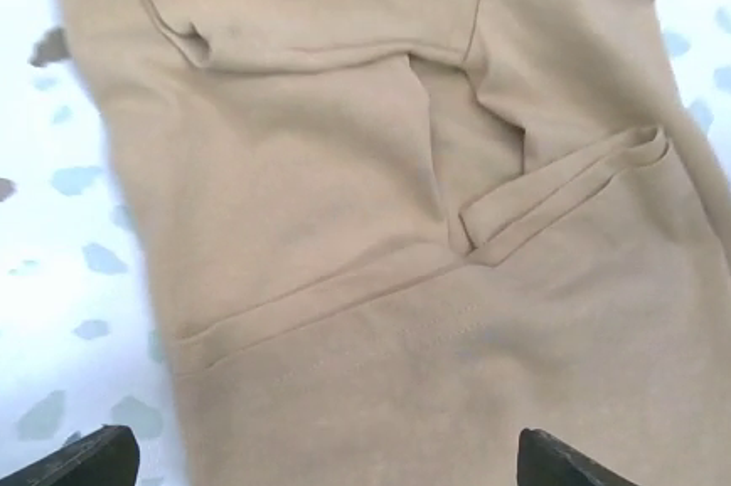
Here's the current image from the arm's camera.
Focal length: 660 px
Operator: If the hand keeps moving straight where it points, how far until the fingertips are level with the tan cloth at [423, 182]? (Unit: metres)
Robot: Approx. 0.124 m.
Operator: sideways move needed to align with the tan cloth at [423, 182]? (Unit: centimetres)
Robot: 3.2 cm to the right to line up with the tan cloth at [423, 182].
